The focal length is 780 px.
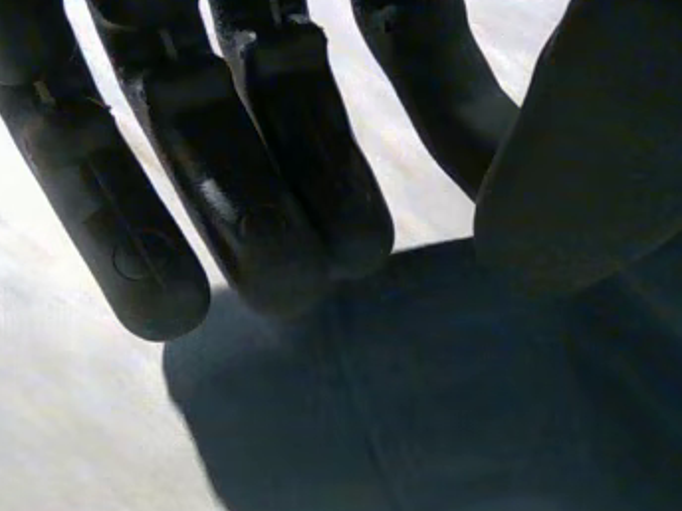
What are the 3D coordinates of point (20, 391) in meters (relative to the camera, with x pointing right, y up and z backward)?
(-0.264, -0.112, -0.641)

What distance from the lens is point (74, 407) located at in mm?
630

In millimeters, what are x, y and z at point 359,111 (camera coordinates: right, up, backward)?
(18, 133, -742)

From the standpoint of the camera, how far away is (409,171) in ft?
2.321

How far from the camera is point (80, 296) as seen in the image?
67.6 centimetres

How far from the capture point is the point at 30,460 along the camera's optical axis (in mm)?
613

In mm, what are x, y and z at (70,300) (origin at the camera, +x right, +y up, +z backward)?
(-232, -39, -676)

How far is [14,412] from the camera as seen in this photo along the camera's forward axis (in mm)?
632

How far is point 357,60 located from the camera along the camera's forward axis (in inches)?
30.30

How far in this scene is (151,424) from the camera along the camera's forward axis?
0.618 meters

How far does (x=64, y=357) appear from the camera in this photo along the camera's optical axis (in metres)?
0.652

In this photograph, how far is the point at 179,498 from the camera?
0.589 meters
